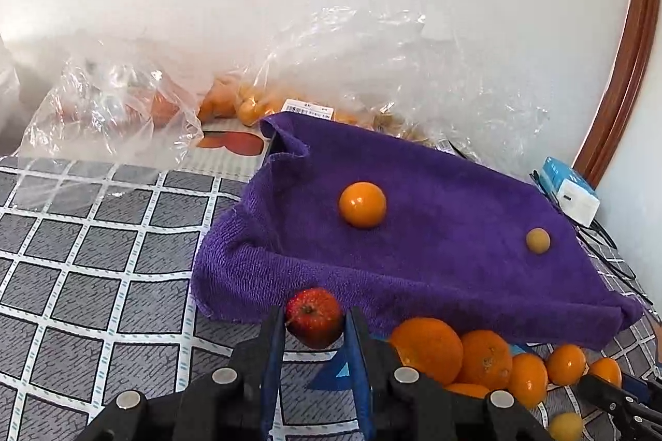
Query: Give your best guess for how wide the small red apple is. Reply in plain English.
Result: About 2.3 centimetres.
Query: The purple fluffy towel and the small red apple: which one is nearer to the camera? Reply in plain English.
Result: The small red apple is closest.
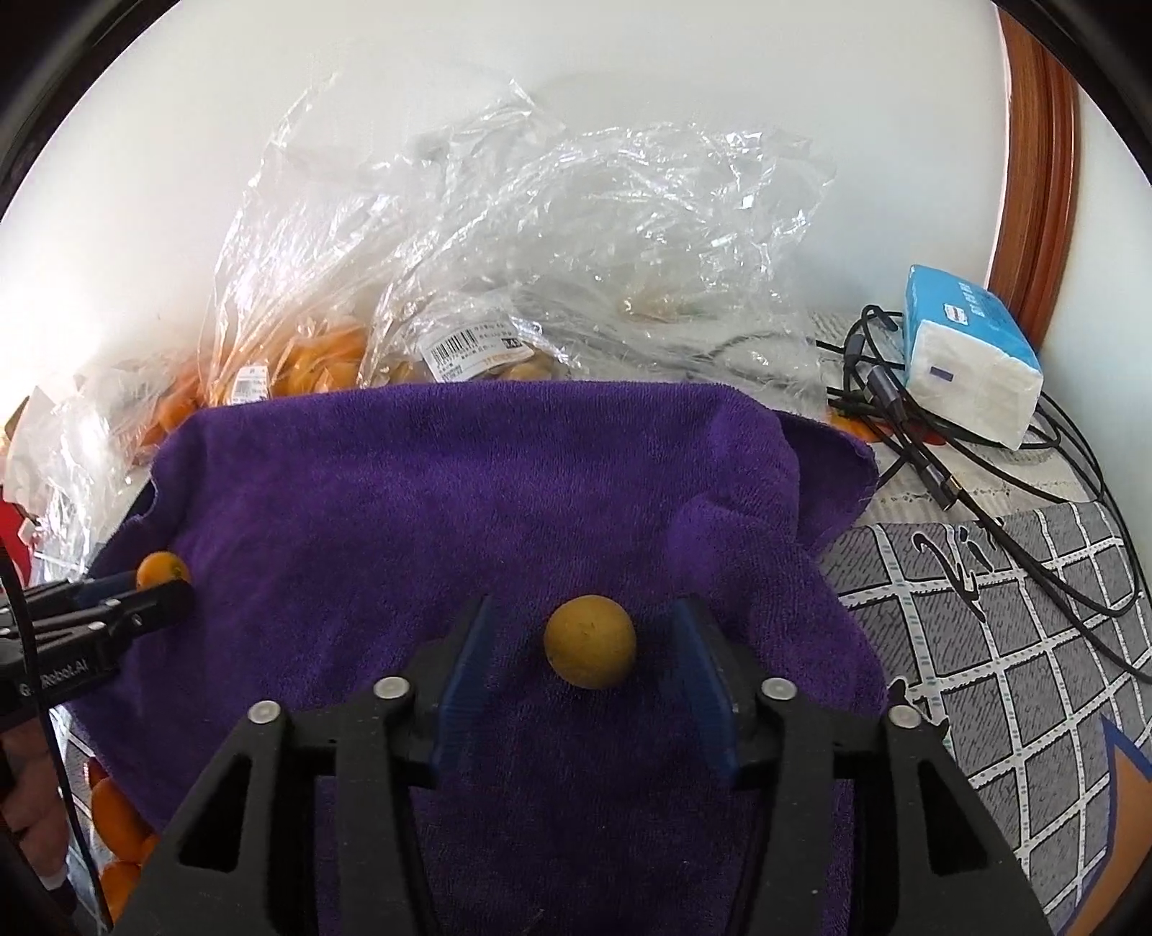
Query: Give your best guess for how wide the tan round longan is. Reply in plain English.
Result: About 2.5 centimetres.
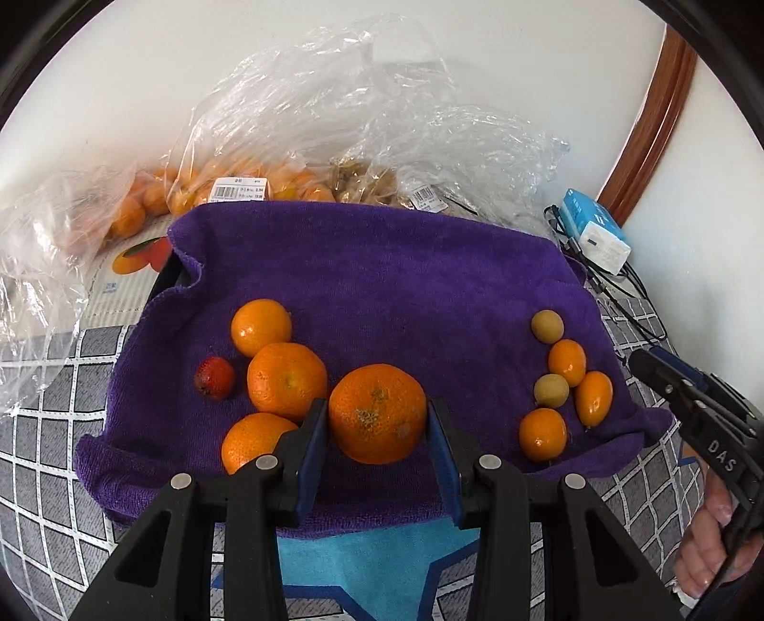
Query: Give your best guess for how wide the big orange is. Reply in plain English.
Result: About 3.7 centimetres.
